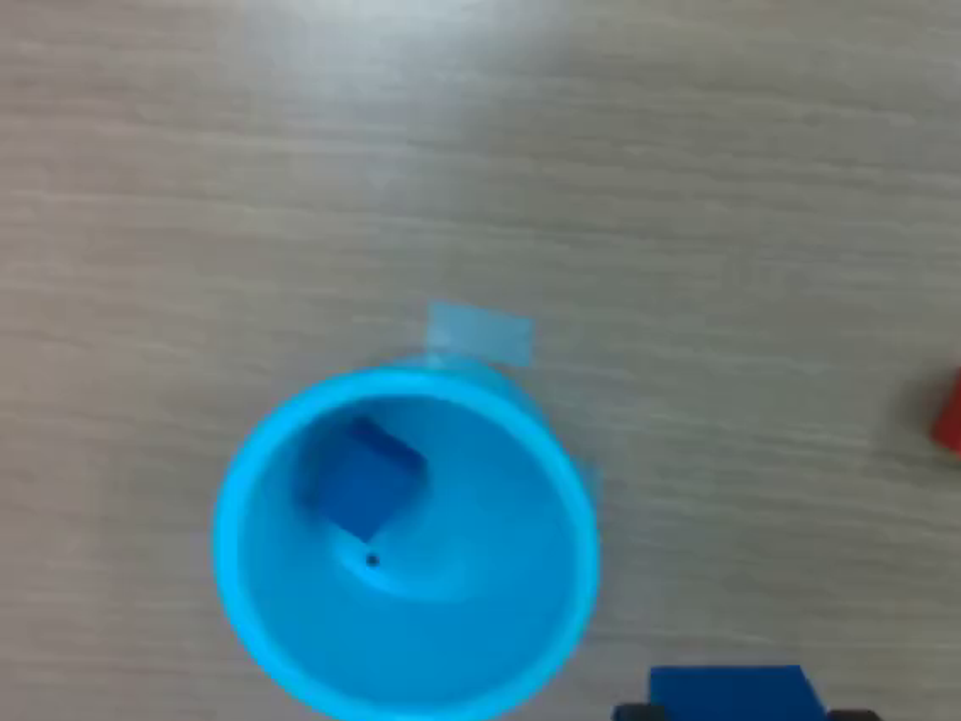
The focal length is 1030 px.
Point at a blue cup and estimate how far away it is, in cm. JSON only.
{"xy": [427, 626], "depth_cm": 32.5}
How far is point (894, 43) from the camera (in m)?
0.31
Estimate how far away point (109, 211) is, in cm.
32.3
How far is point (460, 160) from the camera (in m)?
0.32
